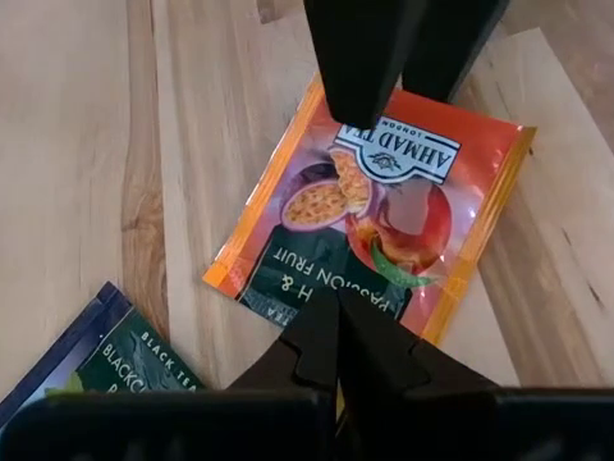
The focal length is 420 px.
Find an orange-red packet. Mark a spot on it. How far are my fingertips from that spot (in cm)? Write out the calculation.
Where the fingertips would meet: pixel (342, 302), depth ~ 10.9 cm
Orange-red packet: pixel (375, 204), depth ~ 11.5 cm
Ahead = object depth - fingertip depth = 11.5 - 10.9 = 0.6 cm
Right of the fingertips ~ 1.0 cm
Down from the fingertips ~ -2.6 cm
Straight-line distance = sqrt(ahead**2 + right**2 + down**2) = sqrt(0.6**2 + 1.0**2 + (-2.6)**2) = 2.8 cm
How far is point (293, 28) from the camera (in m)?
0.15
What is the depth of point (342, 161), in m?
0.12
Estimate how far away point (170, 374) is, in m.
0.11
